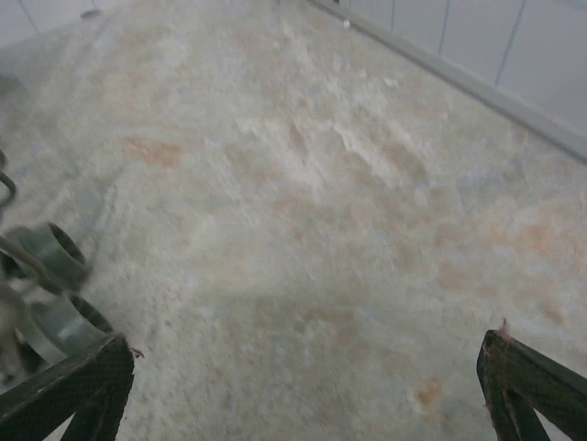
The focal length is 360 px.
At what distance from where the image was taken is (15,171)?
0.239 metres

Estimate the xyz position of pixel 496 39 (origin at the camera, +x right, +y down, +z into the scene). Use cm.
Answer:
(14.6, -13.2, 25.9)

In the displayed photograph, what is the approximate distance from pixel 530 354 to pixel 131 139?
245mm

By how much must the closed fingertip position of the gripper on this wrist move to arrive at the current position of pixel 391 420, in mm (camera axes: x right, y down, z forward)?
(29, 31, 22)

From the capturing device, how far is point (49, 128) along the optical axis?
0.267 m

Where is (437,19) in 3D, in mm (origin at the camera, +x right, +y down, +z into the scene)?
(118, -170, 300)

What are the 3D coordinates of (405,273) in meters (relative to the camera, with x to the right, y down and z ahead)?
(0.045, 0.022, 0.149)

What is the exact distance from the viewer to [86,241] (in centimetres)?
18.9

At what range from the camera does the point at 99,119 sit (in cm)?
26.3

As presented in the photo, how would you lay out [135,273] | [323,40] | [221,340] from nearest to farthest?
[221,340]
[135,273]
[323,40]

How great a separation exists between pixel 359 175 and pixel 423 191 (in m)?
0.033

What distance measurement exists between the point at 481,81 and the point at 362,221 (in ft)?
0.615

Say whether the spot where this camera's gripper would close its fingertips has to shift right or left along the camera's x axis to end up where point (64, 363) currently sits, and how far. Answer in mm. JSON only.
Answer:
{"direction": "left", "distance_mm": 51}

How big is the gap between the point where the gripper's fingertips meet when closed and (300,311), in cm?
5.1

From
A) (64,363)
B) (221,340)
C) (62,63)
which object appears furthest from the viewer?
(62,63)

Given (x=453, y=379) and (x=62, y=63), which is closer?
(x=453, y=379)

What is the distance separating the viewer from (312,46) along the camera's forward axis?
0.279 m

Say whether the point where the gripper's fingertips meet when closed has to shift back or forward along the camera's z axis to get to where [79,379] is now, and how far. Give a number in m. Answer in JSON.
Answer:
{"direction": "back", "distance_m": 0.021}

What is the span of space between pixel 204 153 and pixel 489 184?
0.158 meters

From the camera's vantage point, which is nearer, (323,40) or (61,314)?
(61,314)

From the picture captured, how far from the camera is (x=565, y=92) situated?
0.740 ft

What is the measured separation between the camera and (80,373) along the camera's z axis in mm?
74

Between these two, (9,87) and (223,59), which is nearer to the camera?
(223,59)

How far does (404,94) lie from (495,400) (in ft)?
0.607

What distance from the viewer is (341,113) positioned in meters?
0.222

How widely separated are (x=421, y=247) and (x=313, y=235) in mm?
48

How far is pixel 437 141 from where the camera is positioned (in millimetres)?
194
